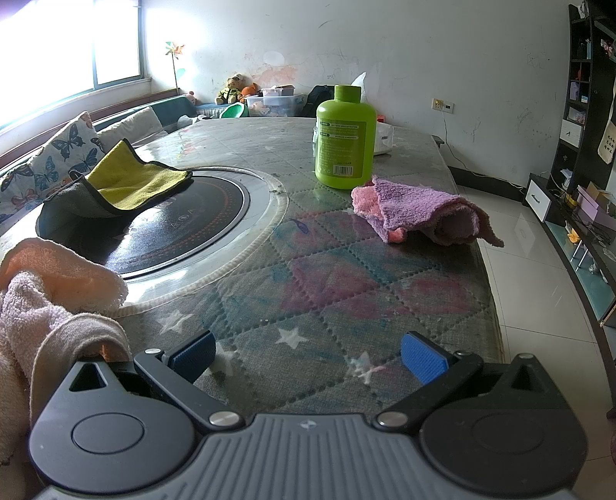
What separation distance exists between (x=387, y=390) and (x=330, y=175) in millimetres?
245

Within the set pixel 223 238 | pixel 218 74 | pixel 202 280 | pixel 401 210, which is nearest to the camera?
pixel 202 280

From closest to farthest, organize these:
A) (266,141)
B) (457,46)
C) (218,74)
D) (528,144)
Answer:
(266,141)
(457,46)
(528,144)
(218,74)

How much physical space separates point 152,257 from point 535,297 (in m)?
1.562

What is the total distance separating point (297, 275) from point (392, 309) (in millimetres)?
70

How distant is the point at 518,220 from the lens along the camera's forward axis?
1.722 meters

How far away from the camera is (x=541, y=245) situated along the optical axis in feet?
4.856

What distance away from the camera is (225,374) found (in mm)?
140

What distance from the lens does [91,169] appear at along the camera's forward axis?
1345mm

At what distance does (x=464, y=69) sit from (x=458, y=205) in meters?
2.263

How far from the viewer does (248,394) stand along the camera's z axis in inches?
5.17

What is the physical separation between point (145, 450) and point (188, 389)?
2.6 centimetres

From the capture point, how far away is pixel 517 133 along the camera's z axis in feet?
5.469

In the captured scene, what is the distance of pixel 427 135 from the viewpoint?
0.628 m

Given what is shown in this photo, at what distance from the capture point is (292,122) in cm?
66.7

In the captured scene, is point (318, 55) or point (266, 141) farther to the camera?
point (318, 55)

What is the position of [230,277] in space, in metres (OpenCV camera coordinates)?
(-0.055, 0.007, 0.202)

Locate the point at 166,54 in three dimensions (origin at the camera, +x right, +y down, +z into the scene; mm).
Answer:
(-1417, -2147, 2035)

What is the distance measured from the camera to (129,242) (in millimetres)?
247

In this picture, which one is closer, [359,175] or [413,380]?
[413,380]

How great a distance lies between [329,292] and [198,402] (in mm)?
135

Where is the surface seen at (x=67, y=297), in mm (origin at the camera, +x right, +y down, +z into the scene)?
(-145, 18, 128)

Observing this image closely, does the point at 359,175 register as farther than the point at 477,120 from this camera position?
No
